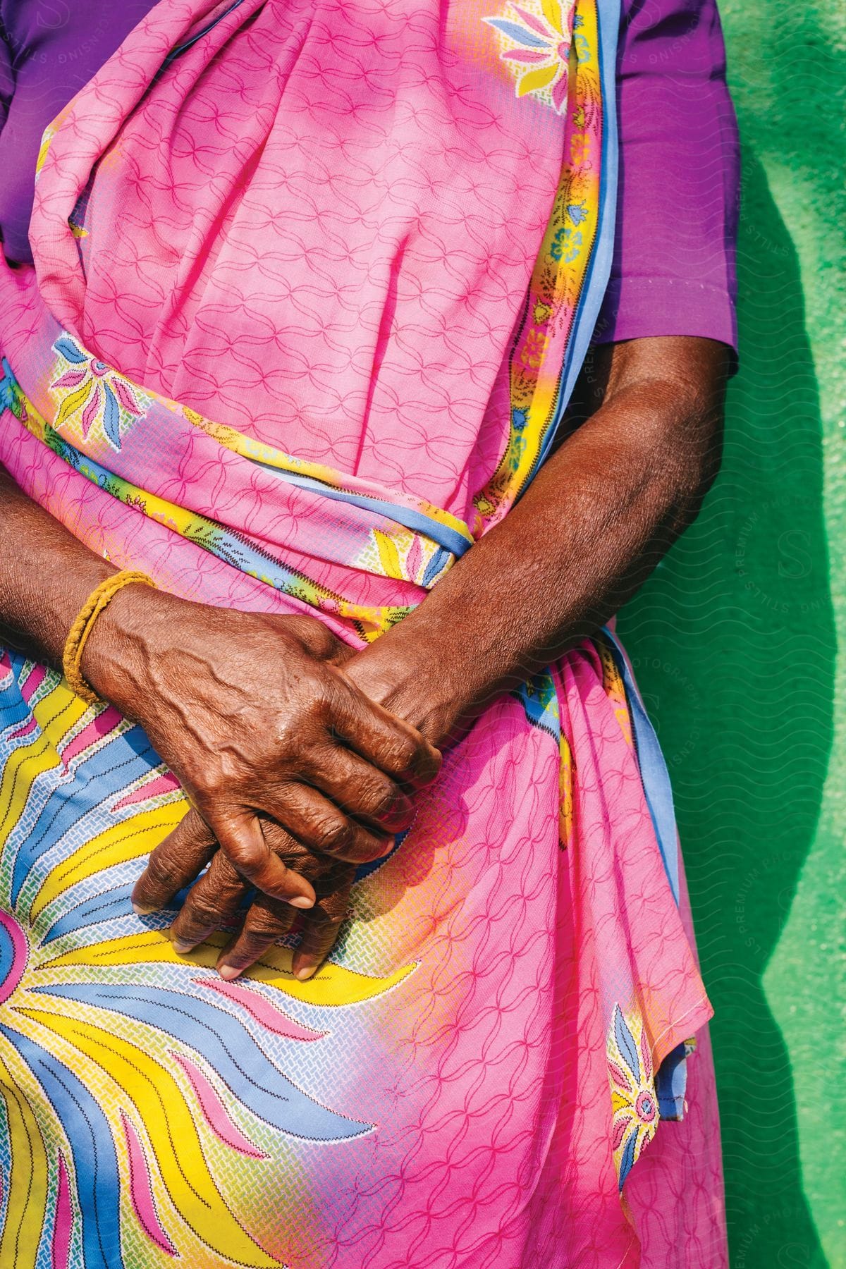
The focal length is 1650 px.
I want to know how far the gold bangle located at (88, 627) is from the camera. ~79.8cm.
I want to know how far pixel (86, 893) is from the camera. ~81.3cm.
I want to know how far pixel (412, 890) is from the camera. ~80.4cm.
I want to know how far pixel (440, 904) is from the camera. ~80.2cm.
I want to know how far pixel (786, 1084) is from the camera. ~107.9cm.
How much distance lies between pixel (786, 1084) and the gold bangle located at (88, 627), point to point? ~57.1cm.
